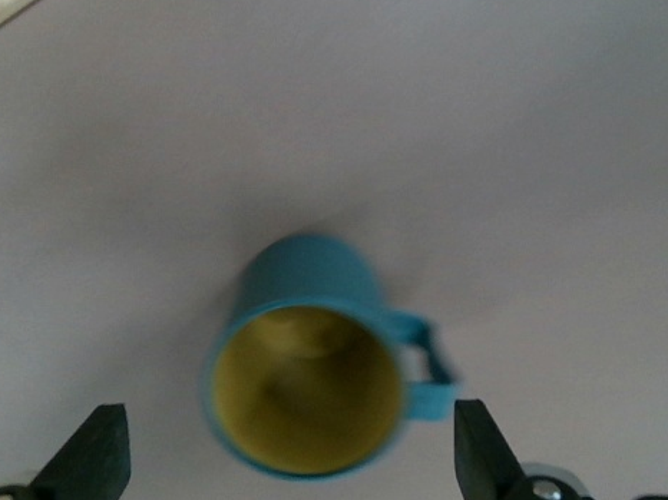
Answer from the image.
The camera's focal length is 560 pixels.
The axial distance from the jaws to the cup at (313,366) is 12.7 cm.
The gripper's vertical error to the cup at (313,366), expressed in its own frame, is 3.8 cm down.
